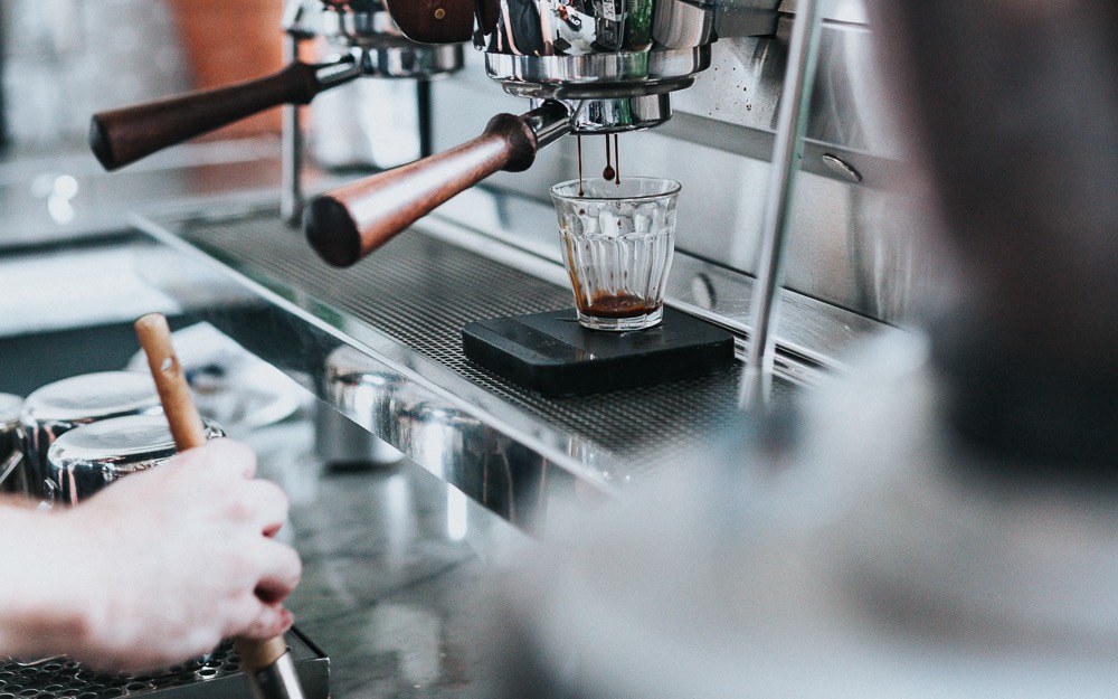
Who is nearer to the camera, the spot at pixel (927, 19) or the black digital scale? spot at pixel (927, 19)
Who is nearer to the camera, the wooden portafilter handle located at (424, 183) or the clear glass cup? wooden portafilter handle
Who is nearer to the camera, the spot at pixel (610, 159) or the spot at pixel (526, 446)? spot at pixel (526, 446)
In this picture, how far from the camera is the spot at pixel (57, 547)? [cm] A rough figure will do. 84
Determine the distance from the black digital scale located at (596, 352) to the spot at pixel (526, 446). [cm] A rough figure will do. 10
